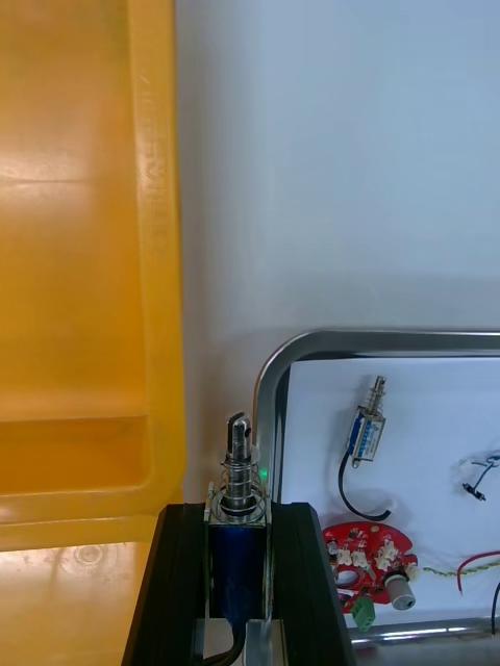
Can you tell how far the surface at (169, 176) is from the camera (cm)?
I'd say 16.0 cm.
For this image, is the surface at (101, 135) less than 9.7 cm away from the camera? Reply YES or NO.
NO
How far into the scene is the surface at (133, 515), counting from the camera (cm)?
18.8 cm from the camera.
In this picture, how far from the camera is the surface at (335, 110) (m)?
Roughly 0.225 m.
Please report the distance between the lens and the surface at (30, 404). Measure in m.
Its depth is about 0.237 m.
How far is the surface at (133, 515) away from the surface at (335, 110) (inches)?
Around 9.2 in.
